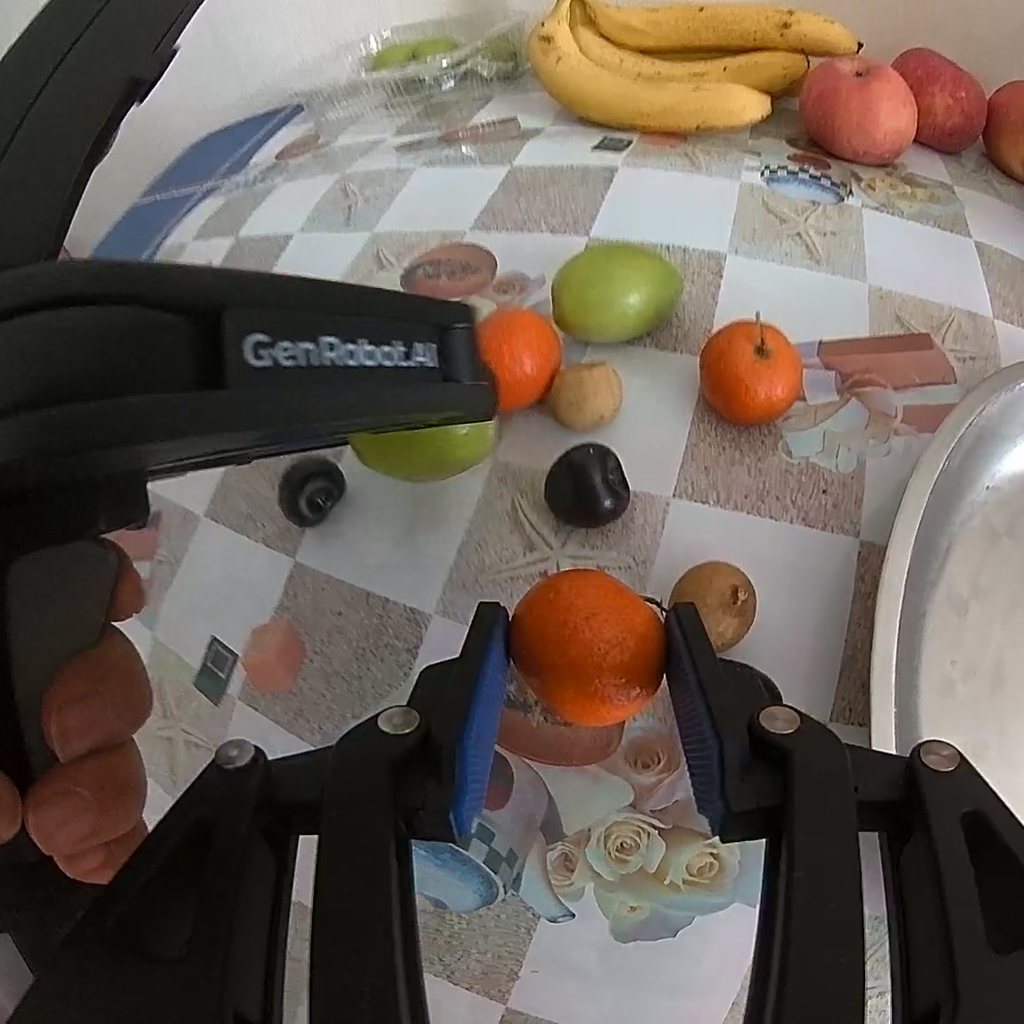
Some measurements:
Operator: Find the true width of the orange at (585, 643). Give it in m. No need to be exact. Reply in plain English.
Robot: It measures about 0.04 m.
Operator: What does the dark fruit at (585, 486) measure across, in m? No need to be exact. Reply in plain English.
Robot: It measures about 0.03 m.
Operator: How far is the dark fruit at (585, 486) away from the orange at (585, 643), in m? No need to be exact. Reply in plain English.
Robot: Approximately 0.07 m.
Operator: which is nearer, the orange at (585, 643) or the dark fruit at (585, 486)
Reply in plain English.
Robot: Closer: the orange
